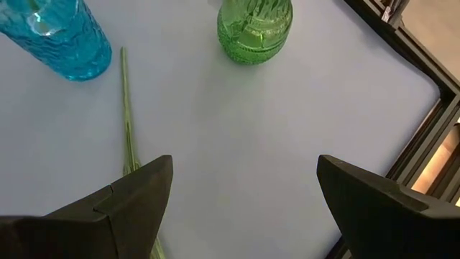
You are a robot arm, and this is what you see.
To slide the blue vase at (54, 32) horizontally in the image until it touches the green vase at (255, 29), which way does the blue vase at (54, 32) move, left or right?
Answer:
right
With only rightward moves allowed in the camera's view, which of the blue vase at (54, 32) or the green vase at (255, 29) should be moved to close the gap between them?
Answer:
the blue vase
